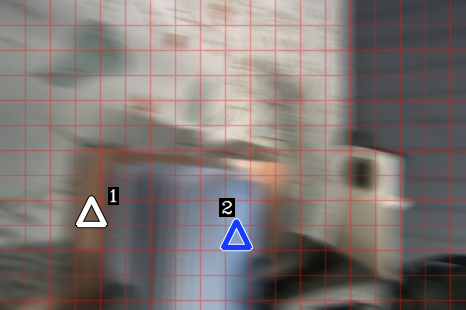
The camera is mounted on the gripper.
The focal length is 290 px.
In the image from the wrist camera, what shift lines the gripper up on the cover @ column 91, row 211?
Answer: left by 6 cm and up by 2 cm
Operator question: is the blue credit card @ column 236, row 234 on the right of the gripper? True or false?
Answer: false
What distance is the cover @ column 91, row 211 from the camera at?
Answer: 9 cm
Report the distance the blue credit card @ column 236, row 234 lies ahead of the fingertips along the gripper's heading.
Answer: 4 cm
